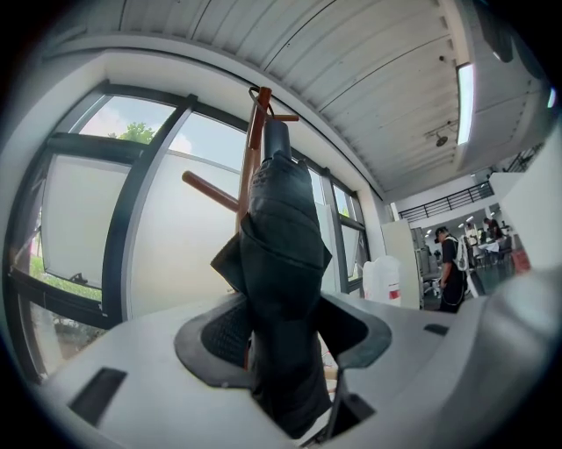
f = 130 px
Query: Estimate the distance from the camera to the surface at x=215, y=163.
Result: Estimated at 0.798 m.
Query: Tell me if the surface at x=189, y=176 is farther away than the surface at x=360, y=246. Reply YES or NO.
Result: NO.
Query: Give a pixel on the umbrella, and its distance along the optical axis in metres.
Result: x=282, y=263, 0.074 m
